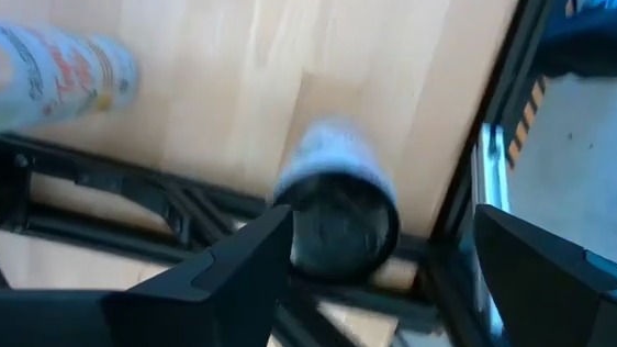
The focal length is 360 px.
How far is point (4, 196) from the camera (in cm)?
25.4
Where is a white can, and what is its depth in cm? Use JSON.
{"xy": [64, 75], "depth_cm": 19.3}
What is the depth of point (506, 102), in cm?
28.4
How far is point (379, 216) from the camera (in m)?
0.14
